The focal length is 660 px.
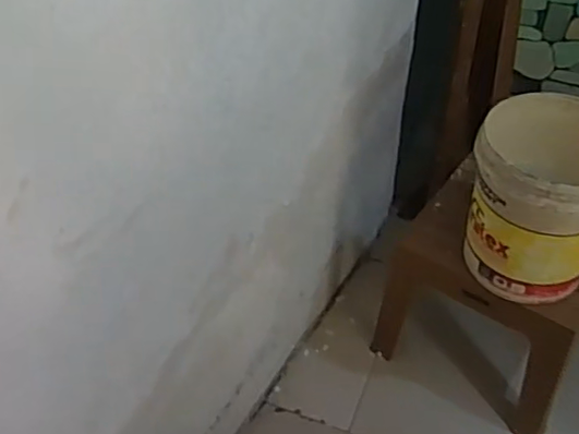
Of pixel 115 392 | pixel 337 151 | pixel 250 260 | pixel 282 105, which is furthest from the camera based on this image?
pixel 337 151

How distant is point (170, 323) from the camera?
4.099ft

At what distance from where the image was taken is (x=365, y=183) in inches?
78.77

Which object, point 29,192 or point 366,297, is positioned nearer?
point 29,192

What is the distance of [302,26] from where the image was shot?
1.223 metres

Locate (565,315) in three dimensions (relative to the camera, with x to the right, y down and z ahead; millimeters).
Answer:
(615, 220, 1484)

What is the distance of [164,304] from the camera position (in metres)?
1.205

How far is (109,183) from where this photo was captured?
0.944m

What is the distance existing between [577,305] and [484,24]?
2.620 ft

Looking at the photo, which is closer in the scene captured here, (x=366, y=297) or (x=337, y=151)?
(x=337, y=151)

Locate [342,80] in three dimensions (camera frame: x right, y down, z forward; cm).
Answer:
(12.4, -31.7, 152.9)

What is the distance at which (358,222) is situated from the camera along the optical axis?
208.6 centimetres

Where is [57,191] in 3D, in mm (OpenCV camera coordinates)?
(-297, -33, 851)

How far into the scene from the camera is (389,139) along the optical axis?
2070 mm

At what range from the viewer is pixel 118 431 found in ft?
3.963

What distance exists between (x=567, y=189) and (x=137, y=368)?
845mm

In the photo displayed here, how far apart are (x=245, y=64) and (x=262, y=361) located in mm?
858

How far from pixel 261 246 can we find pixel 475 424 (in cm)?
73.3

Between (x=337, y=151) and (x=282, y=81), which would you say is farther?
(x=337, y=151)

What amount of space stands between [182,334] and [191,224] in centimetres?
25.5

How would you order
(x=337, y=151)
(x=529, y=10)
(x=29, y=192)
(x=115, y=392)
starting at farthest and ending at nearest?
1. (x=529, y=10)
2. (x=337, y=151)
3. (x=115, y=392)
4. (x=29, y=192)

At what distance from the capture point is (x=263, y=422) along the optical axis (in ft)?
5.879

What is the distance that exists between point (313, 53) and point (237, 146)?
279 mm
